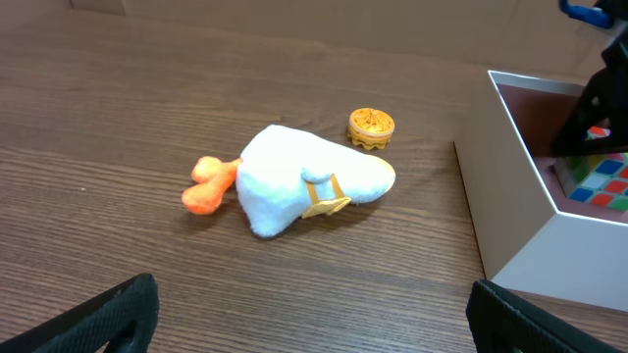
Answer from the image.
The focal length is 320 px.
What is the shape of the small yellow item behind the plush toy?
It is round, with a ridged edge.

The point at <183, 97> to the box located at <535, 226>, how far in millimeters?
About 395mm

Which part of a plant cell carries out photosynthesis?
The chloroplast

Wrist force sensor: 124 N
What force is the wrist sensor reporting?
124 N

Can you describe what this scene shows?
A fluffy white plush toy with orange parts lies on a brown surface, with a small yellow item behind it. To the right is a white container with a colorful puzzle cube inside. Dark gripper parts show at the edges of the view.

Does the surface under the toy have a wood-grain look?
Yes, it does.

